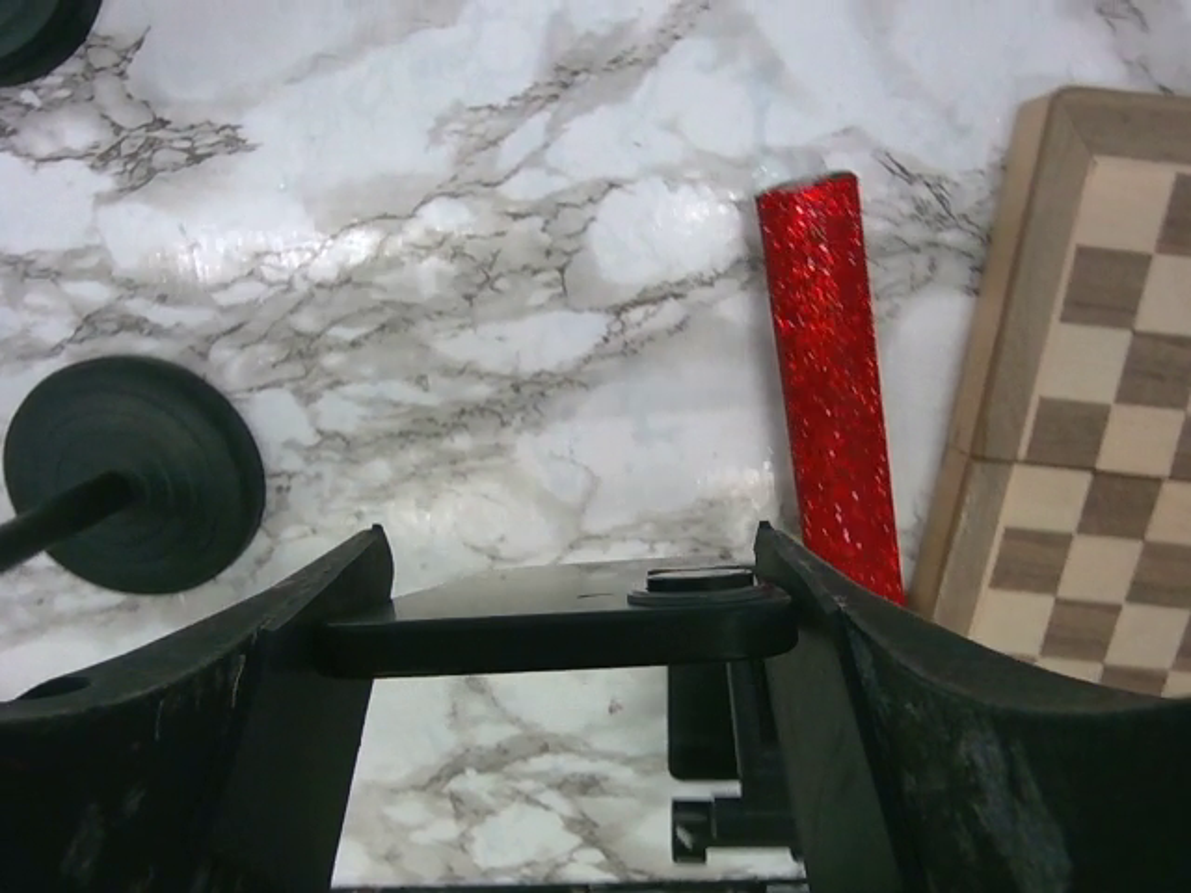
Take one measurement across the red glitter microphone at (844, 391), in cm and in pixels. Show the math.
Real size ≈ 3.7 cm
Edge pixels: (783, 398), (880, 387)
Size in pixels = √((880 − 783)² + (398 − 387)²) = 98 px
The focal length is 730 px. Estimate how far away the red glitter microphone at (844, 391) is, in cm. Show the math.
Distance from the camera = focal length × real size ÷ size in pixels = 730 × 3.7 ÷ 98 = 27.6 cm
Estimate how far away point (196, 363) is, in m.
0.32
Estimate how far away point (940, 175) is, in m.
0.30
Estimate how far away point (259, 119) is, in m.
0.30
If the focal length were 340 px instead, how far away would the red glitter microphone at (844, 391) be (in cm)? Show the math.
Distance from the camera = focal length × real size ÷ size in pixels = 340 × 3.7 ÷ 98 = 12.8 cm
